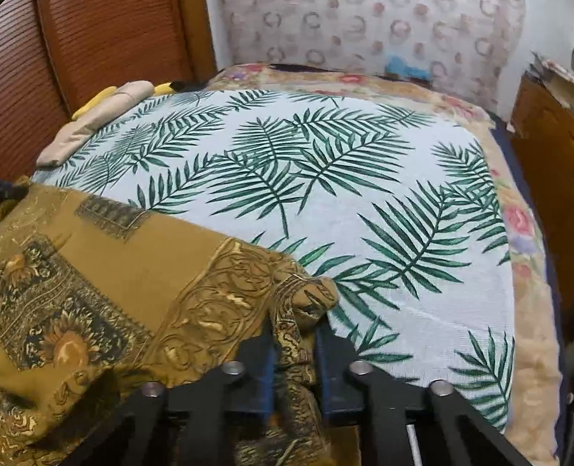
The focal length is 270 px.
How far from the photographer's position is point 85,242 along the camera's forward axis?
16.2cm

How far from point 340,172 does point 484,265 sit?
130 mm

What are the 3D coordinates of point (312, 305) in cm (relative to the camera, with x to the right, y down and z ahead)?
(1.1, 3.0, 10.9)

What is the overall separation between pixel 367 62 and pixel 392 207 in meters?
1.921

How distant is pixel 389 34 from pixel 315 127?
5.908ft

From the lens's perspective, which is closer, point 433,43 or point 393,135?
point 393,135

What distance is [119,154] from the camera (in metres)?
0.281

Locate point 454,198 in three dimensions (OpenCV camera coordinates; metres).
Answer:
(0.130, -0.029, 0.178)

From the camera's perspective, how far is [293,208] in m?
0.185

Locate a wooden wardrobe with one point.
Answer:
(85, 49)

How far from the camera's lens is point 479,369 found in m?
0.095

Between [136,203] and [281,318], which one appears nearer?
[281,318]

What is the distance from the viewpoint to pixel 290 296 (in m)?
0.111

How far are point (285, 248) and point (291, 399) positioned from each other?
0.312 ft

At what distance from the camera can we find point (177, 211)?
194mm

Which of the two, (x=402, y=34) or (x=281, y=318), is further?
(x=402, y=34)

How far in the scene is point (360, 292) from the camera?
0.452ft

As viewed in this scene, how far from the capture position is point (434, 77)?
1.422 metres
